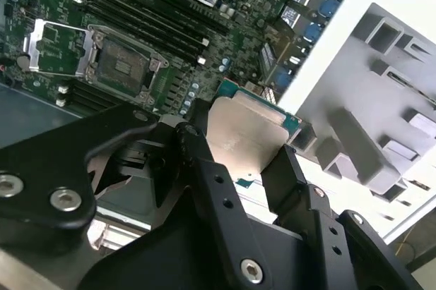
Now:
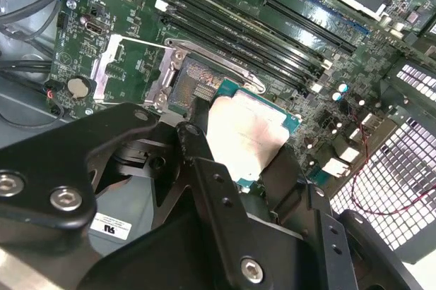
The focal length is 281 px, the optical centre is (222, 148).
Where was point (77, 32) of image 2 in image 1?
[21, 19]
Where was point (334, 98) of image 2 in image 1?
[220, 70]
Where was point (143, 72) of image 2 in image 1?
[74, 51]
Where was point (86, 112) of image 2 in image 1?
[34, 84]
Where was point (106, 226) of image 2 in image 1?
hidden
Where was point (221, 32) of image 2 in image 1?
[129, 19]
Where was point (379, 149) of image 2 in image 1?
hidden
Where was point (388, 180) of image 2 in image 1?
hidden
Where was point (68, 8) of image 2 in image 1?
[11, 0]
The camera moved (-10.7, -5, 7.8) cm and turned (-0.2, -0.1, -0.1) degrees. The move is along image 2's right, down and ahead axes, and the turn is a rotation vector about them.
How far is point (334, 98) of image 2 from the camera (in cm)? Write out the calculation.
In image 1: (220, 70)
Lens distortion: small
Corrected for the turn = (220, 70) rotated by (0.2, 0.1, 0.1) degrees = (221, 69)
Parallax in x = 221 − 334 = -113 px
Pixels from centre = 221 − 222 = -1 px
Depth = (focal length × move right − pixels from centre × move ahead) / parallax = (281 × (-10.7) − (-1) × 7.8) / (-113) = (-3006.7 − (-7.8)) / (-113) = -2998.9 / (-113) = 26.5 cm
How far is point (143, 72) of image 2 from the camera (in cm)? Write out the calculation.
In image 1: (74, 51)
Lens distortion: small
Corrected for the turn = (74, 51) rotated by (0.2, 0.1, 0.1) degrees = (75, 50)
Parallax in x = 75 − 143 = -68 px
Pixels from centre = 75 − 222 = -147 px
Depth = (focal length × move right − pixels from centre × move ahead) / parallax = (281 × (-10.7) − (-147) × 7.8) / (-68) = (-3006.7 − (-1146.6)) / (-68) = -1860.1 / (-68) = 27.4 cm
